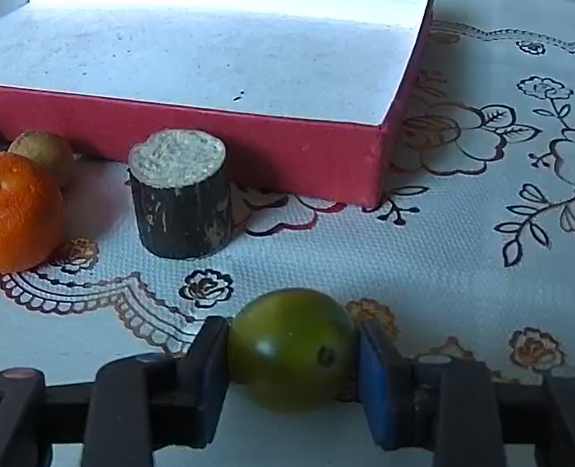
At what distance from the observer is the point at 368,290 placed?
0.192 meters

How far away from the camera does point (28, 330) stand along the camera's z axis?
182 mm

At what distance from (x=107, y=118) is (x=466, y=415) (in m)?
0.189

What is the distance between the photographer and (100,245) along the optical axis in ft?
0.704

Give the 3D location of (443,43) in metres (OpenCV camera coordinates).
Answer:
(0.092, -0.110, 0.336)

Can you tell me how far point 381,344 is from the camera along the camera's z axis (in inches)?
4.61

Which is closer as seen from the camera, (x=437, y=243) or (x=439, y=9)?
(x=437, y=243)

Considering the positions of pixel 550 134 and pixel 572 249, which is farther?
pixel 550 134

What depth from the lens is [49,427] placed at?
0.282 feet

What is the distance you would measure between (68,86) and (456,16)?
0.246 meters

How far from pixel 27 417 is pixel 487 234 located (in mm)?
173

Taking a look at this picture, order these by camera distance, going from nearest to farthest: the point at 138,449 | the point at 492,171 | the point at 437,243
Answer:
the point at 138,449
the point at 437,243
the point at 492,171

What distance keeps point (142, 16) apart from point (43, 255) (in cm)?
23.7

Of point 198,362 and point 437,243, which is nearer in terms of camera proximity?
point 198,362

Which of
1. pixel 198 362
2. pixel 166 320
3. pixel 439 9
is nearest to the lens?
pixel 198 362

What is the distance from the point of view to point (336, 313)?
13.2 centimetres

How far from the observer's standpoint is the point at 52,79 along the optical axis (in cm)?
31.2

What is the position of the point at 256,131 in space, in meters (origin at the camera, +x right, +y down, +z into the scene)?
(-0.011, -0.036, 0.210)

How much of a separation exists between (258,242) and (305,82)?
117mm

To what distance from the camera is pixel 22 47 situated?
0.355 meters

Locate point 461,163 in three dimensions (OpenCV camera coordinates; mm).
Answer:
(71, -28, 241)

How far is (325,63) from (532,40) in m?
0.138

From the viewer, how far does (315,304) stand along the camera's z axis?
5.15 inches
